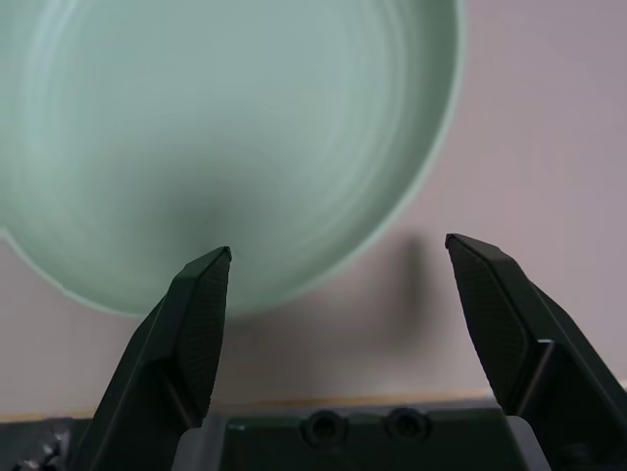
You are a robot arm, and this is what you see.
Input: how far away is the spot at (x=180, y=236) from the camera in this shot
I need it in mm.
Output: Maybe 166 millimeters.
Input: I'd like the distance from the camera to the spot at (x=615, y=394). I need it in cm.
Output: I'd estimate 6.6 centimeters.
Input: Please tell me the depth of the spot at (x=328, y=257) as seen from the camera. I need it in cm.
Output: Somewhere near 15.2 centimeters.
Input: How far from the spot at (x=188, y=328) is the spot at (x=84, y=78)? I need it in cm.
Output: Approximately 16.3 centimeters.
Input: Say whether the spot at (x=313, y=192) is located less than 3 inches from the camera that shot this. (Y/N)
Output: N
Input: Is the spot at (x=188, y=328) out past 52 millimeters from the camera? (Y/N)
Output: Y
